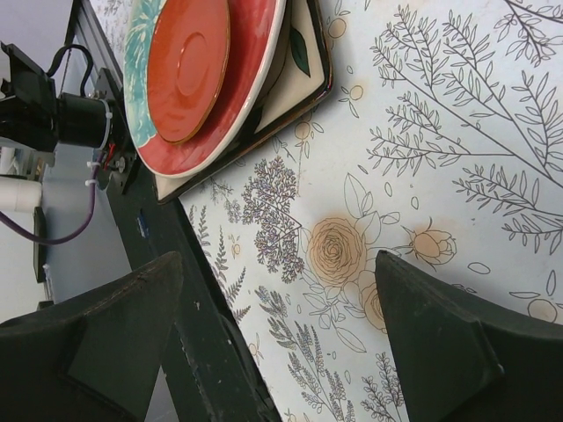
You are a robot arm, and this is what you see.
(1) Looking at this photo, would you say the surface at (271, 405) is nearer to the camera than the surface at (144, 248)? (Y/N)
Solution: Y
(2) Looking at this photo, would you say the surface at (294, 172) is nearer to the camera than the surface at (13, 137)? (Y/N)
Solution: Y
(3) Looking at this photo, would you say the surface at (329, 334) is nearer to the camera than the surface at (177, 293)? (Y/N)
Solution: N
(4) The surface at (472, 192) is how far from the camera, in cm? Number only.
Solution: 14.6
